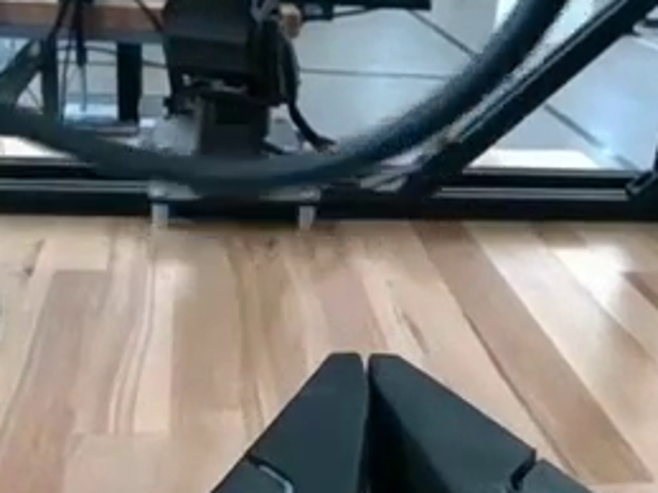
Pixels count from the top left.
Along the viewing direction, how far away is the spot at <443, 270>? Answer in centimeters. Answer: About 56.5cm from the camera.
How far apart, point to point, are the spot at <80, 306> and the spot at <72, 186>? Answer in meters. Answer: I get 0.156m.
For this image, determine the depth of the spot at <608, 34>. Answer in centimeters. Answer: It's about 60.6cm away.
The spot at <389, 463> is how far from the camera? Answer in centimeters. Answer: It's roughly 8.7cm from the lens.
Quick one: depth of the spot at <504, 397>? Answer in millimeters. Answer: Close to 431mm.
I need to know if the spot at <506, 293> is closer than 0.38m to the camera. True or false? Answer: false
